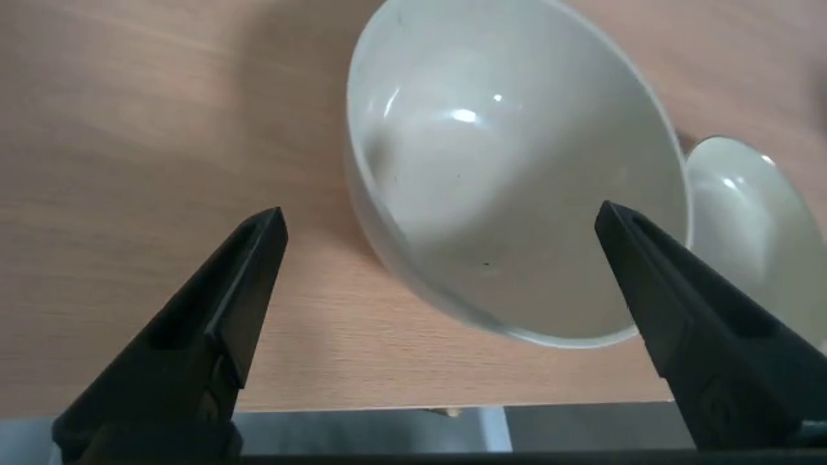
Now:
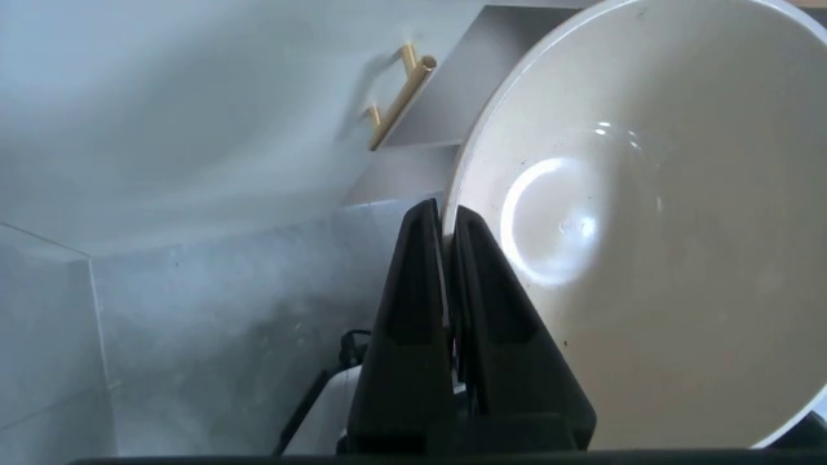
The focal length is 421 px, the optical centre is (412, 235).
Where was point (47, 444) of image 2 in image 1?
out of view
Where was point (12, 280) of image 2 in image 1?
out of view
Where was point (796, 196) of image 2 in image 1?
out of view
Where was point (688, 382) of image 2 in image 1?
out of view
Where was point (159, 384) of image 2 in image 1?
out of view
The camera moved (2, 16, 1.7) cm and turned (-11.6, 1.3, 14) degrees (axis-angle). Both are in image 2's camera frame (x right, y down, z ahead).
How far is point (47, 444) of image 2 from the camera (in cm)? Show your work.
In image 1: out of view, so can't triangulate
Estimated depth ~ 52.9 cm
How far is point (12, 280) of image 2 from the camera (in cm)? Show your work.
In image 1: out of view, so can't triangulate
Estimated depth ~ 50.4 cm
